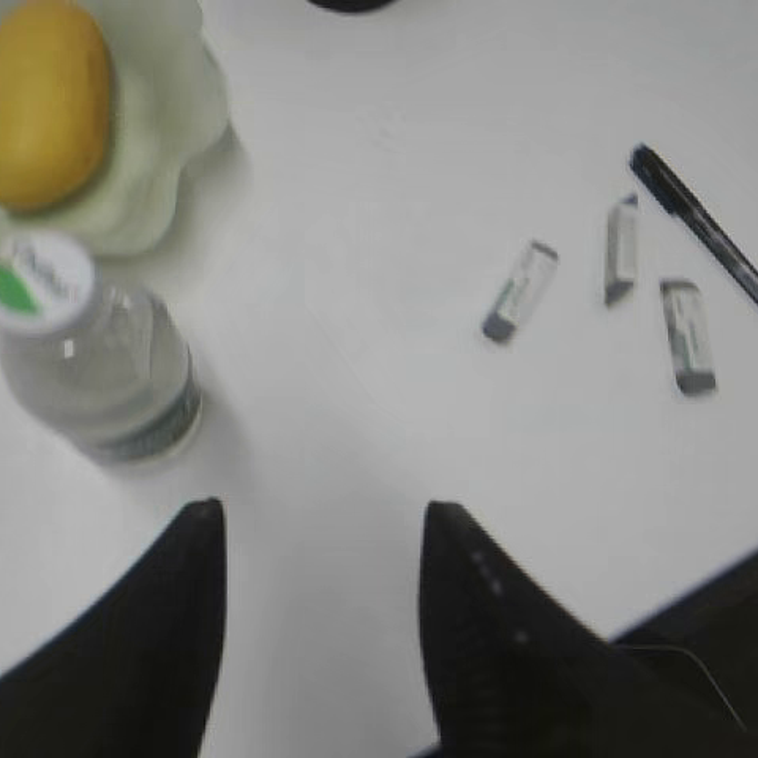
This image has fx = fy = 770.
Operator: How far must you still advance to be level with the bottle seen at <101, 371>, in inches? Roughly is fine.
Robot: Still 5 inches.
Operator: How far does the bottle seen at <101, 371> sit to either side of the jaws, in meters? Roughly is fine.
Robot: Looks like 0.07 meters left.
